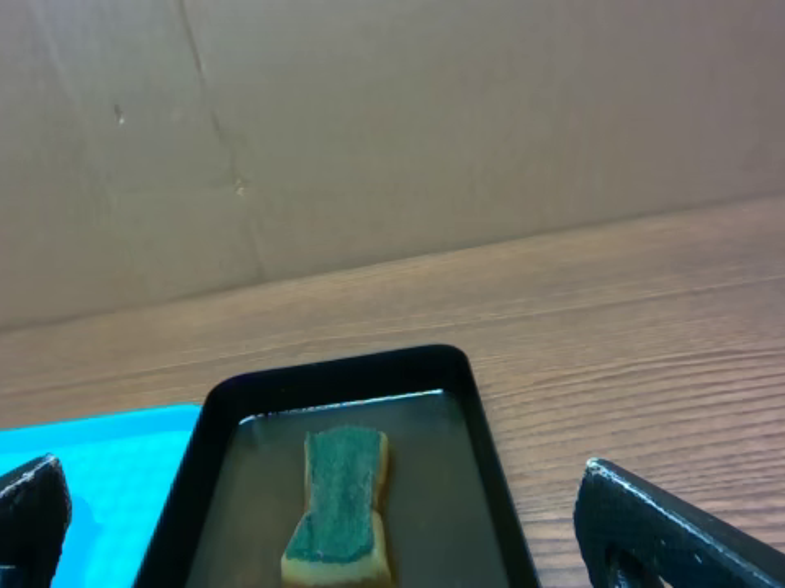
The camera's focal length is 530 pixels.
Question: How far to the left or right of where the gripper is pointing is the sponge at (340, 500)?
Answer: 1.1 centimeters to the right or so.

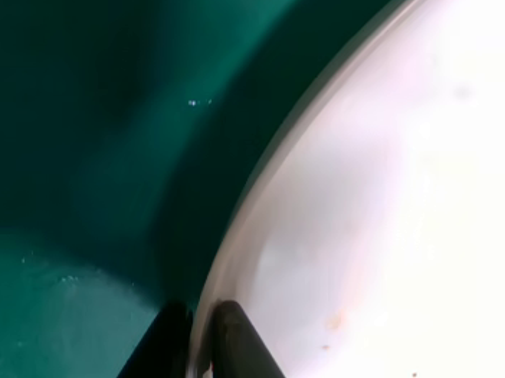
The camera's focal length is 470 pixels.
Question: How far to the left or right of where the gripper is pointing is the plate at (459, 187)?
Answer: 5.5 centimeters to the right or so.

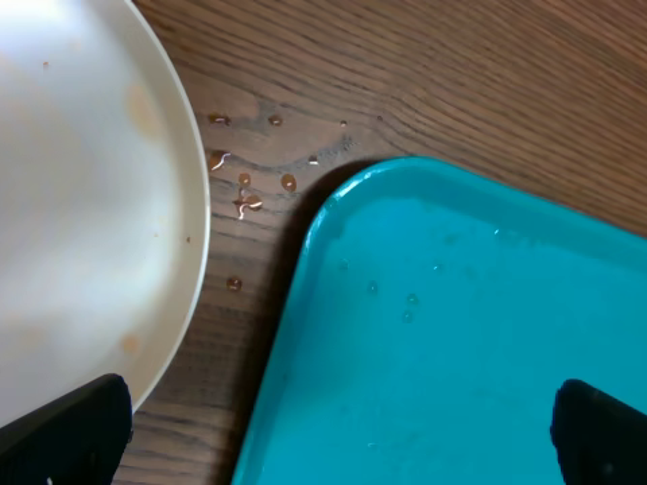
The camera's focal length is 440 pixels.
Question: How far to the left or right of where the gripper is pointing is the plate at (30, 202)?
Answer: 10.1 centimeters to the left or so.

